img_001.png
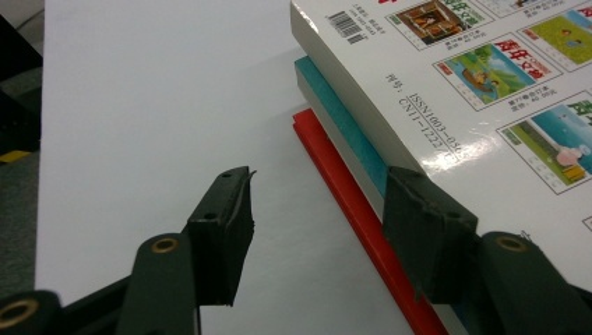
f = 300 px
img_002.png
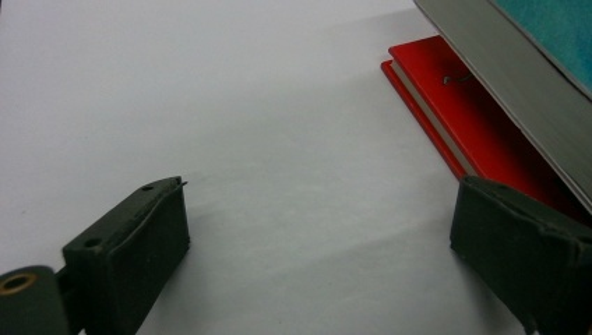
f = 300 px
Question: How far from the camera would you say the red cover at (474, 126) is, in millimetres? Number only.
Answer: 107

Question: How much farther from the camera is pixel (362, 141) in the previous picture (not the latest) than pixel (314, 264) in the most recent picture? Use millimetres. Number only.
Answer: 28

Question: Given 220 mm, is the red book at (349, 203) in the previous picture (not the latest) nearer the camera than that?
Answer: Yes.

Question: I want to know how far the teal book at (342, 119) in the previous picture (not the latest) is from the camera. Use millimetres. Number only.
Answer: 130

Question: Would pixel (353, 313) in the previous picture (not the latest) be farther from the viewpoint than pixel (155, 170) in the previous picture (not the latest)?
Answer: No.

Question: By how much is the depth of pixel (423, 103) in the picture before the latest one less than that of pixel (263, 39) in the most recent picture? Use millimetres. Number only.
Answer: 30

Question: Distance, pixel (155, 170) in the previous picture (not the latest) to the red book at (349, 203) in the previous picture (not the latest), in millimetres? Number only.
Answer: 120

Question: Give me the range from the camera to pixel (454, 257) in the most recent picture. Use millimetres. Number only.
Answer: 97

